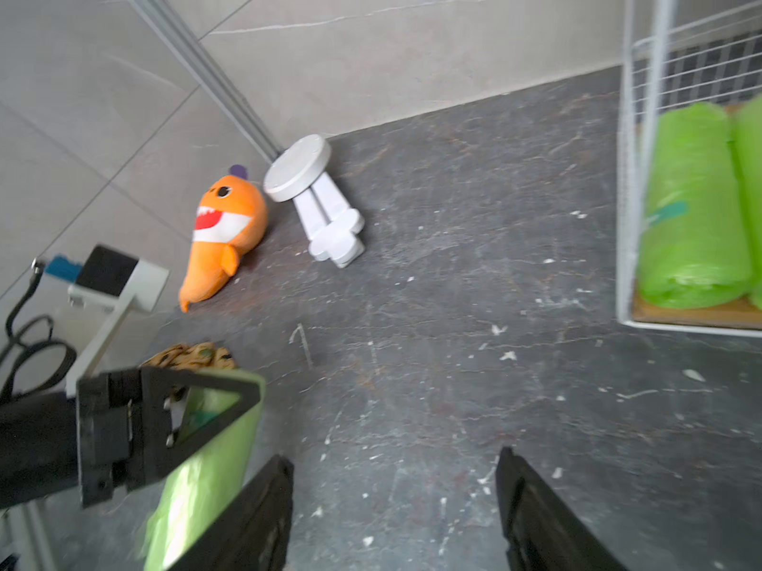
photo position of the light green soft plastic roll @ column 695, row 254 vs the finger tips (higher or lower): Higher.
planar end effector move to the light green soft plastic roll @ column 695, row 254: 165 mm right, then 22 mm up.
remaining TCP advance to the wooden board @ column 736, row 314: 106 mm.
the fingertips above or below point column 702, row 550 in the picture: Above.
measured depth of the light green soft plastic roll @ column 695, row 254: 180 mm.
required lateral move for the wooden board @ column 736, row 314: Right.
